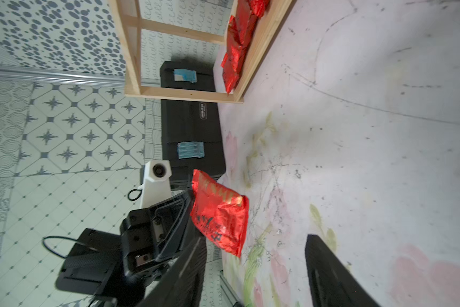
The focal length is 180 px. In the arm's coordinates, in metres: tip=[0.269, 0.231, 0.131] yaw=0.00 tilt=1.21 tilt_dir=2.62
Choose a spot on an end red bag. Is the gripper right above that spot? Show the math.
End red bag: pixel (219, 212)
Going straight down, the gripper lands at: (392, 213)
Error right in the image: about -0.082 m
Error up in the image: about -0.009 m
Image right, in the arm's axes = (cos(yaw), sin(yaw)) = (cos(0.00), sin(0.00)) = (1.000, 0.000)
Image up, in the arm's axes = (-sin(yaw), cos(yaw)) = (0.000, 1.000)
Move = error right * image right + error up * image up = -0.082 * (1.000, 0.000) + (-0.009) * (0.000, 1.000) = (-0.082, -0.009) m
Target = tip + move = (0.269, 0.231) + (-0.082, -0.009) = (0.187, 0.222) m
Length of the move = sqrt((-0.082)^2 + (-0.009)^2) = 0.082 m
Lined up (within 0.02 m)? 0.082 >= 0.02, so no
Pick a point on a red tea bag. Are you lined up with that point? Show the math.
Red tea bag: pixel (246, 20)
Going straight down, the gripper lands at: (392, 213)
Error right in the image: about -0.171 m
Error up in the image: about 0.234 m
Image right, in the arm's axes = (cos(yaw), sin(yaw)) = (cos(0.00), sin(0.00)) = (1.000, 0.000)
Image up, in the arm's axes = (-sin(yaw), cos(yaw)) = (0.000, 1.000)
Move = error right * image right + error up * image up = -0.171 * (1.000, 0.000) + 0.234 * (0.000, 1.000) = (-0.171, 0.234) m
Target = tip + move = (0.269, 0.231) + (-0.171, 0.234) = (0.098, 0.465) m
Length of the move = sqrt((-0.171)^2 + 0.234^2) = 0.290 m
Lined up (within 0.02 m)? 0.290 >= 0.02, so no
